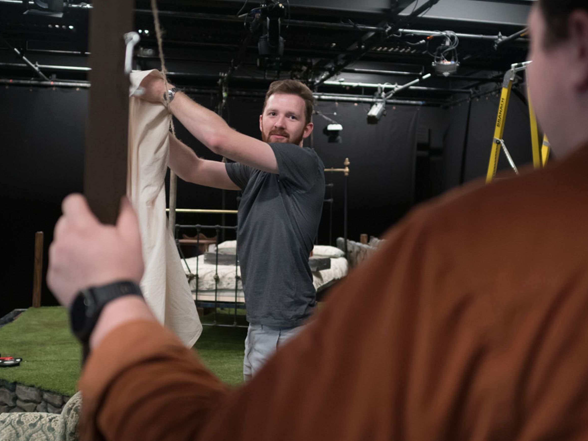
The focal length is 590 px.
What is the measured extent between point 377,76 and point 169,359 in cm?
969

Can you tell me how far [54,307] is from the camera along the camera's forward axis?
25.1 feet

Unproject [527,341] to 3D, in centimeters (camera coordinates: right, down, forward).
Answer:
(16, 9, 44)

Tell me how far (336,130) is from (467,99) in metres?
2.49

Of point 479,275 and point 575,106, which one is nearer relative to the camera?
point 479,275

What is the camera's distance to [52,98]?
317 inches

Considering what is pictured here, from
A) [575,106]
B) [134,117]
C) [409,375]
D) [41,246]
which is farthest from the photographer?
[41,246]

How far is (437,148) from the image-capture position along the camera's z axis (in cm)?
999

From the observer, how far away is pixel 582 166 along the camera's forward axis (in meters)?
0.50

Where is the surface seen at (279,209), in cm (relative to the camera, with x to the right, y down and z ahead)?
(-6, -4, 227)

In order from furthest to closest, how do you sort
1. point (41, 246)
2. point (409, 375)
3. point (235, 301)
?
point (41, 246), point (235, 301), point (409, 375)

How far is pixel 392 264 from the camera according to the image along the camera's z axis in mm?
473

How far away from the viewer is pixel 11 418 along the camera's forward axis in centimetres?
358

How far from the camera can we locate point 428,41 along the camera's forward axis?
21.2 feet

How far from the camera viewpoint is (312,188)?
229cm

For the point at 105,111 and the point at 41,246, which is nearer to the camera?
the point at 105,111

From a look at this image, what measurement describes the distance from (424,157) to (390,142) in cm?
78

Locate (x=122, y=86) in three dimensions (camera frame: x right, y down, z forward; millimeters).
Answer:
(-216, -169, 725)

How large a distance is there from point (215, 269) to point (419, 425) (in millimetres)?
5962

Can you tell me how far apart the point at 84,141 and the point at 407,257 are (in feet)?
27.5

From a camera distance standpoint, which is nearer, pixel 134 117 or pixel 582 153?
pixel 582 153

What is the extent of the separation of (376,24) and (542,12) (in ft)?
21.8

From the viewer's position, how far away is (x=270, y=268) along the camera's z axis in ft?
7.47
